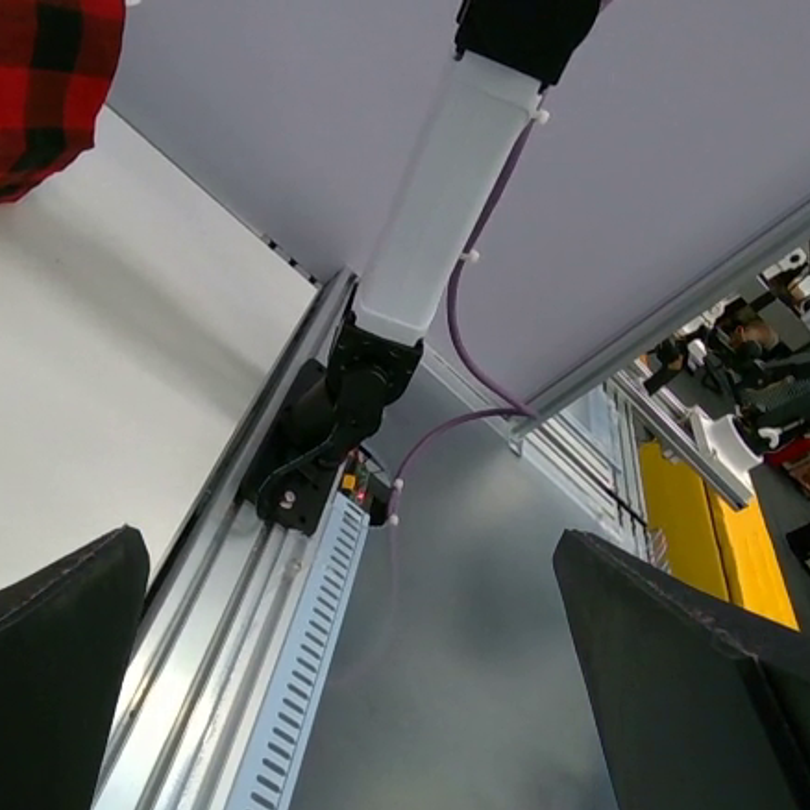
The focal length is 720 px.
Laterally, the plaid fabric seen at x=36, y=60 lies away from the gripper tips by twenty centimetres to the left.
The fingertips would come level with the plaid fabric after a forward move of thirty-nine centimetres.
